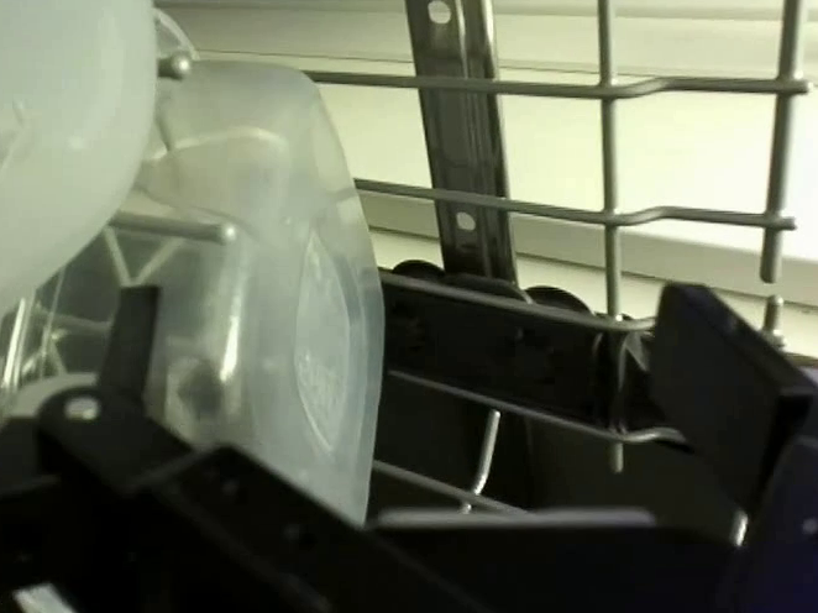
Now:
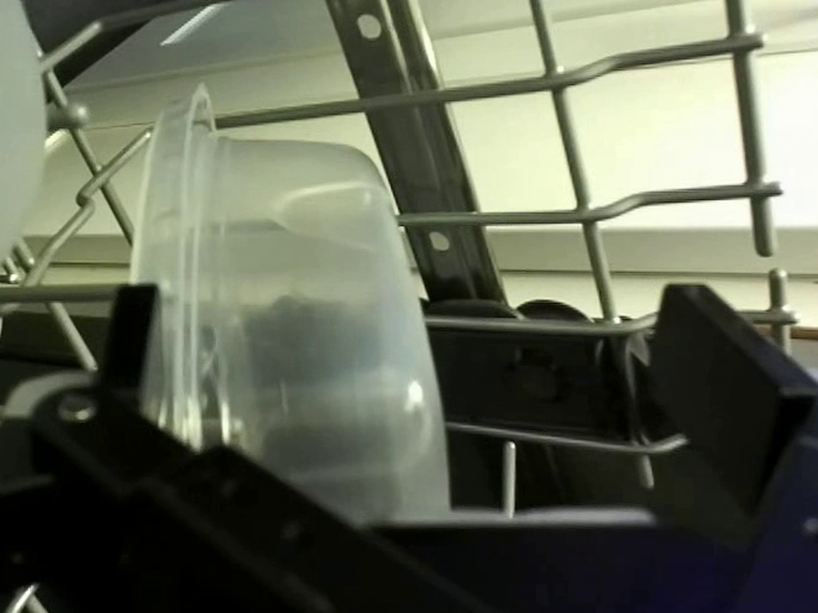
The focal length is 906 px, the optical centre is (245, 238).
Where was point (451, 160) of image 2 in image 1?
[491, 144]
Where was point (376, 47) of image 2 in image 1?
[441, 31]
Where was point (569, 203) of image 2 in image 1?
[596, 205]
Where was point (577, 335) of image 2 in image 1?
[578, 325]
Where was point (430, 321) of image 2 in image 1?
[440, 295]
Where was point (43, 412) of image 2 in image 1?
on the gripper
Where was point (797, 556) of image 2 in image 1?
on the gripper
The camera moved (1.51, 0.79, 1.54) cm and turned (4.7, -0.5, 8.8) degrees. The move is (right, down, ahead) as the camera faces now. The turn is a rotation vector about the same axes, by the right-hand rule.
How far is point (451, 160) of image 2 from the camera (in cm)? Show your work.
In image 1: (491, 144)
Lens distortion: small
Corrected for the turn = (491, 144) rotated by (-4.7, 0.5, -8.8) degrees = (486, 181)
Disparity in x = 486 - 451 = 35 px
Pixels from centre = 486 - 245 = 241 px
Depth = (focal length * move right - pixels from centre * move ahead) / disparity = (906 * 1.51 - 241 * 1.54) / 35 = (1368.06 - 371.14) / 35 = 996.92 / 35 = 28.5 cm
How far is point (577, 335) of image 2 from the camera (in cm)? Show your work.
In image 1: (578, 325)
Lens distortion: small
Corrected for the turn = (578, 325) rotated by (-4.7, 0.5, -8.8) degrees = (605, 347)
Disparity in x = 605 - 577 = 28 px
Pixels from centre = 605 - 245 = 360 px
Depth = (focal length * move right - pixels from centre * move ahead) / disparity = (906 * 1.51 - 360 * 1.54) / 28 = (1368.06 - 554.4) / 28 = 813.66 / 28 = 29.1 cm
